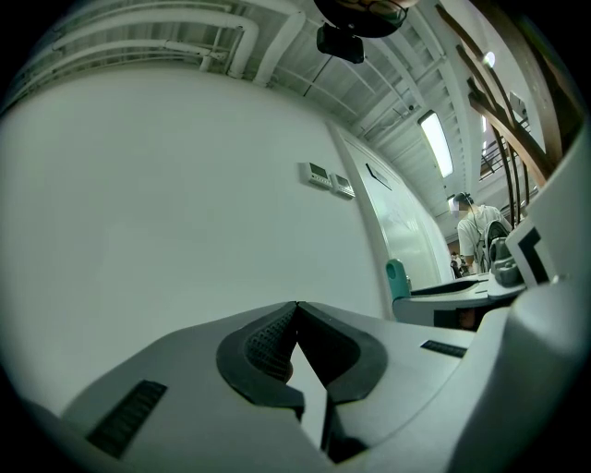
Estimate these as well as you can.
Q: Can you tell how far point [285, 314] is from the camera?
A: It's 85 millimetres away.
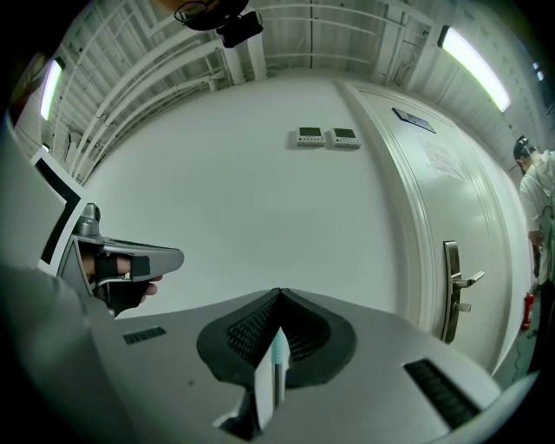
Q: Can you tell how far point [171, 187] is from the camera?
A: It's 362 millimetres away.
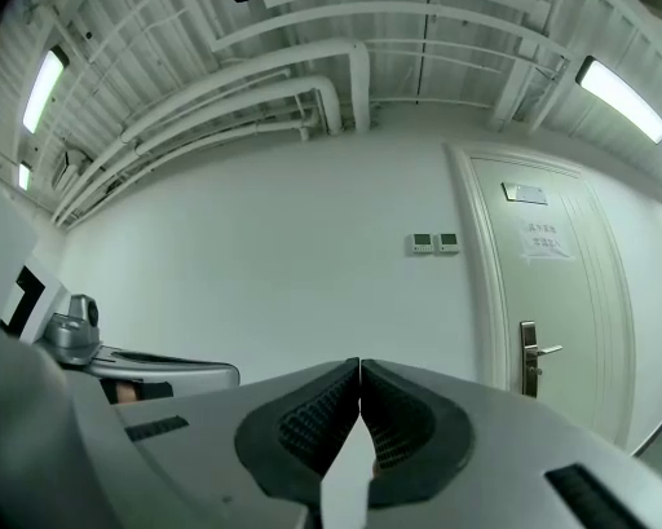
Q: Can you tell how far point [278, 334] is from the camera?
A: It's 764 millimetres away.
